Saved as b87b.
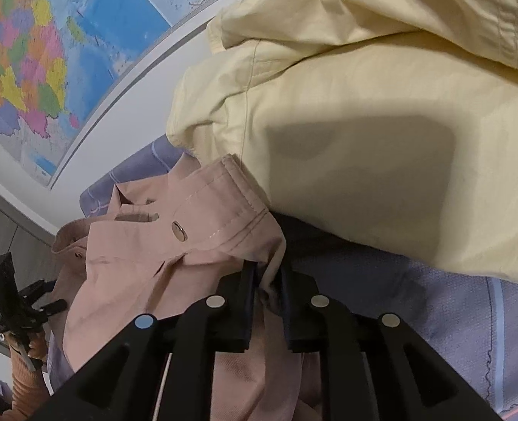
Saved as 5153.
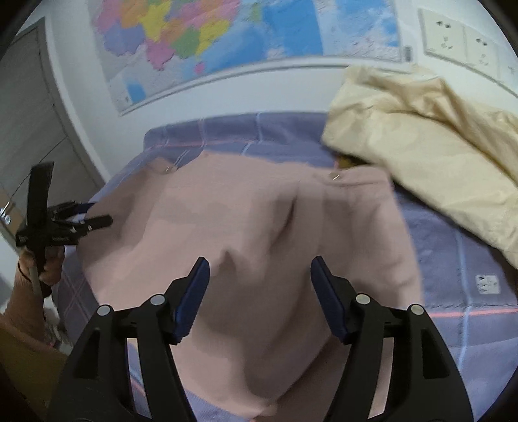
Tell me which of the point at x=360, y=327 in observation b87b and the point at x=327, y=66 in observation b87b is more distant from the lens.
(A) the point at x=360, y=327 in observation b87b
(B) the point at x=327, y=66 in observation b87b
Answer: B
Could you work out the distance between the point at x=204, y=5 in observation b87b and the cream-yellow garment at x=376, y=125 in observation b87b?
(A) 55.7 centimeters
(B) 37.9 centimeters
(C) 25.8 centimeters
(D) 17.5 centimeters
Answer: D
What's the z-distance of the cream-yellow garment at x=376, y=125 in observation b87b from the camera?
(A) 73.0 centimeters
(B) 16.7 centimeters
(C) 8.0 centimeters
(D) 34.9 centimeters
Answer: C
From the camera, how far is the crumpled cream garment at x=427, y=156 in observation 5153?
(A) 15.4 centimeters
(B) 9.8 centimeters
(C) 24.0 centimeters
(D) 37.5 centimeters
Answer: A
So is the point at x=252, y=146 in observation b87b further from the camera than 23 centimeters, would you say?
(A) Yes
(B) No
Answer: B
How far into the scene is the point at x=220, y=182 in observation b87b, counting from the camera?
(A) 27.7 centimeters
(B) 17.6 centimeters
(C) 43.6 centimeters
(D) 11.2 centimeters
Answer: D
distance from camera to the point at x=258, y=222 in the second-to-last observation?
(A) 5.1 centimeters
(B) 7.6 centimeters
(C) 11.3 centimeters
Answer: C
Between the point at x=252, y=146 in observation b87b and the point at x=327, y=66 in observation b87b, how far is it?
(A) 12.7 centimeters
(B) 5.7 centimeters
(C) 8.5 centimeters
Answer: B
